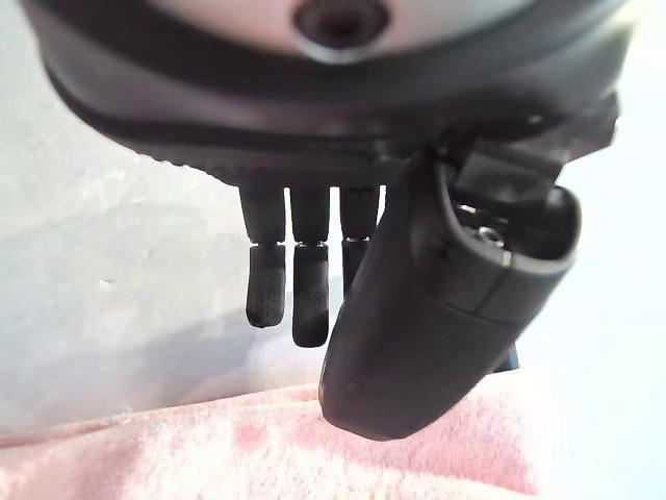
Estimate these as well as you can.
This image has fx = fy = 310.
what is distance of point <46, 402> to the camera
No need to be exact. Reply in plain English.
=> Relative to the camera, point <46, 402> sits at a depth of 18 cm.
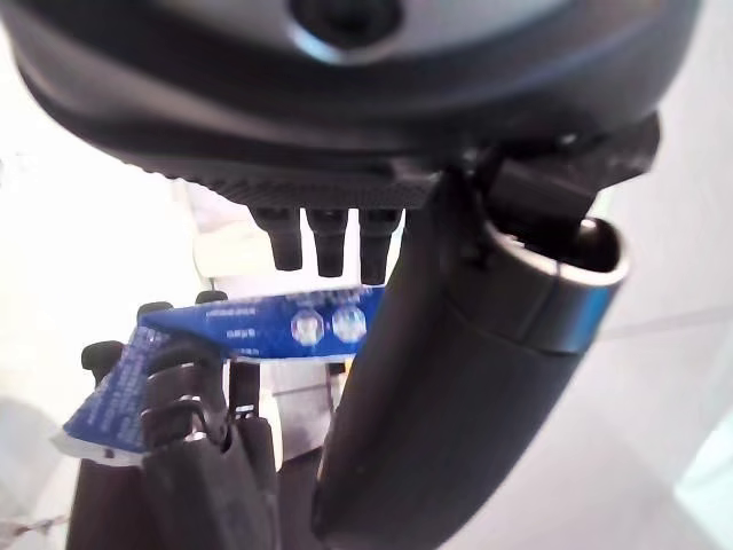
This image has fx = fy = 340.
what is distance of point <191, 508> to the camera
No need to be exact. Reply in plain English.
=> Relative to the camera, point <191, 508> sits at a depth of 12 cm.
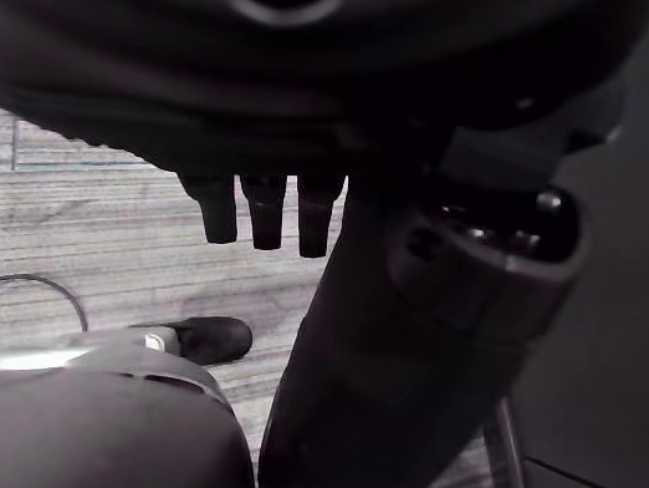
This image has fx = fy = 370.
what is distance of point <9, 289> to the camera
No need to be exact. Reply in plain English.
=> Relative to the camera, point <9, 289> sits at a depth of 55 cm.
